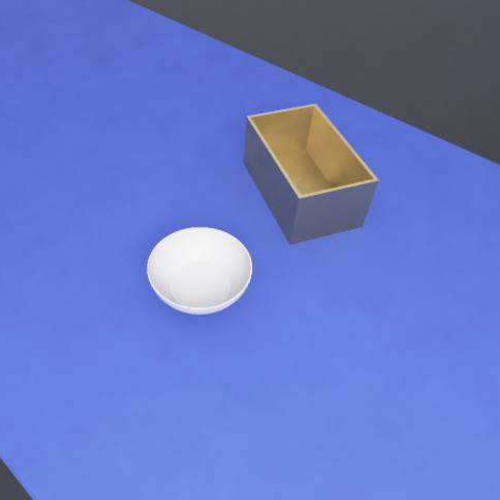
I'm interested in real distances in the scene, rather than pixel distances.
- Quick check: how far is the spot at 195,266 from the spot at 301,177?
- 17 cm.
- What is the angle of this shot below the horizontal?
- 49 degrees.
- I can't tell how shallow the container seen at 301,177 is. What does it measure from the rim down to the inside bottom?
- 6 cm.
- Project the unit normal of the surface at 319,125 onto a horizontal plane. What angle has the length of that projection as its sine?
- 90 degrees.
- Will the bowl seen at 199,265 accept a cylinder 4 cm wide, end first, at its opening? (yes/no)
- Yes.
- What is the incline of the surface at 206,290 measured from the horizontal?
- 0 degrees.
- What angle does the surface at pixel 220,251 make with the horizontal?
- 51 degrees.
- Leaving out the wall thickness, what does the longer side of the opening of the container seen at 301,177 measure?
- 12 cm.
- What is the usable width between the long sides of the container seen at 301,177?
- 7 cm.
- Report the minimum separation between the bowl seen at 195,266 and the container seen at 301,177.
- 6 cm.
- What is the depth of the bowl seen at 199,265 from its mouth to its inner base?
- 3 cm.
